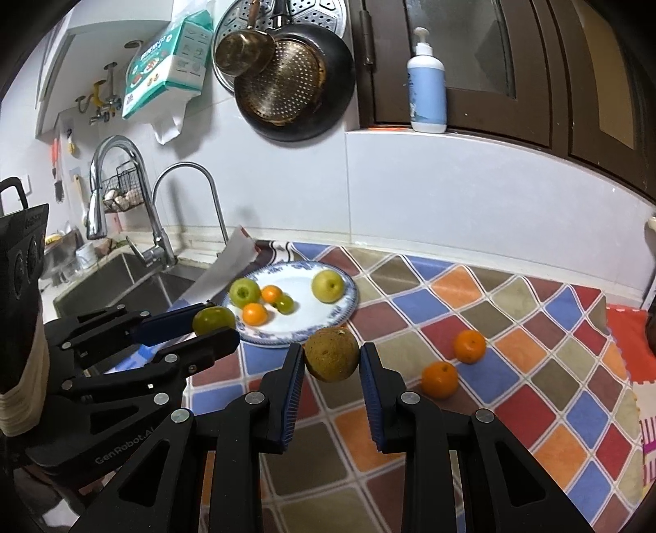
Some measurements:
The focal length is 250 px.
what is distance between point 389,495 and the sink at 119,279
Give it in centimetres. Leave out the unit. 85.3
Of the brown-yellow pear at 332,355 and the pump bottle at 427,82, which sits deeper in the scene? pump bottle
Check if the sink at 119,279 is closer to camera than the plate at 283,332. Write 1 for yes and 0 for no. 0
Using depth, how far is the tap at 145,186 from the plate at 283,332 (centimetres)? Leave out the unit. 52.6
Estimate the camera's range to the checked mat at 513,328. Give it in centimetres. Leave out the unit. 30.4
